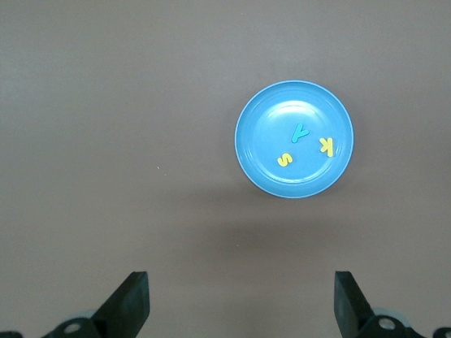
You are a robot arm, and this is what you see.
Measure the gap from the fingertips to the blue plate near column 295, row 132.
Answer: 39.5 cm
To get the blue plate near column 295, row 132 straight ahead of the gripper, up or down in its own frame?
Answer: up
